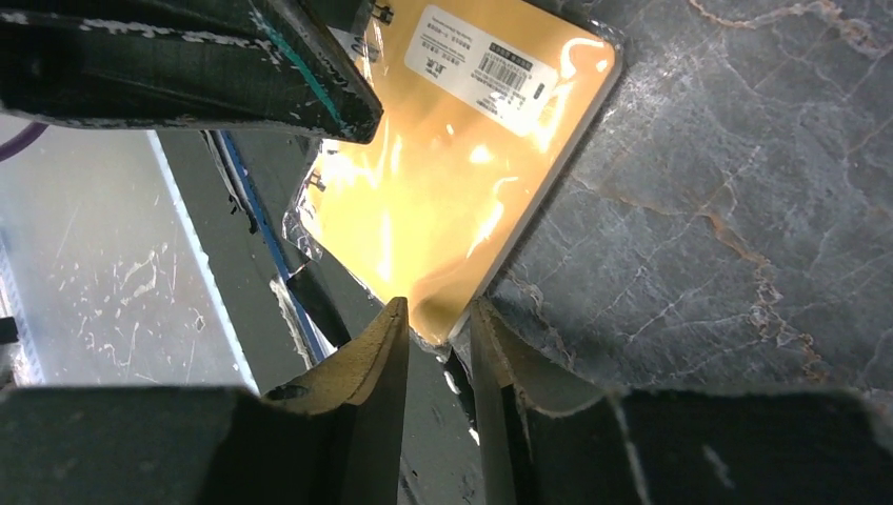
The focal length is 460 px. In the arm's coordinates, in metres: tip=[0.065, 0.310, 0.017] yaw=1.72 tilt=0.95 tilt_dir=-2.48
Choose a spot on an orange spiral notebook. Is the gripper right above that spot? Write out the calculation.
Orange spiral notebook: pixel (491, 76)
Spot straight below the gripper: (441, 304)
Gap right in the picture: about 0.019 m
Gap up in the picture: about 0.070 m
Picture right, in the arm's axes = (cos(yaw), sin(yaw)) = (cos(1.72), sin(1.72)) = (-0.149, 0.989)
Picture up, in the arm's axes = (-sin(yaw), cos(yaw)) = (-0.989, -0.149)
Move = gap right * picture right + gap up * picture up = 0.019 * (-0.149, 0.989) + 0.070 * (-0.989, -0.149) = (-0.072, 0.008) m
Goal = tip + move = (0.065, 0.310) + (-0.072, 0.008) = (-0.007, 0.318) m
Distance to move = sqrt((-0.072)^2 + 0.008^2) = 0.072 m
Lined up (within 0.02 m)? 0.072 >= 0.02, so no
